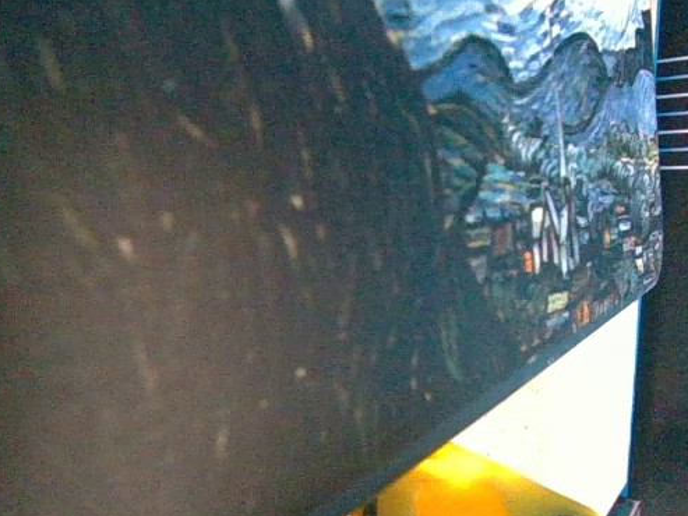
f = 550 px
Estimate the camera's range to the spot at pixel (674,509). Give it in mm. 578 millimeters.
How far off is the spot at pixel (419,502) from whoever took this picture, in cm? 6.8 centimeters.
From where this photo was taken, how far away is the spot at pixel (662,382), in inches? 22.8 inches.
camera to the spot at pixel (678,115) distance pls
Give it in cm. 55.6 centimeters.
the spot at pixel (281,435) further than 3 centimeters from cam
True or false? True.
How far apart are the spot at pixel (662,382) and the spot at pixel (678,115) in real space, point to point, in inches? 11.1 inches.
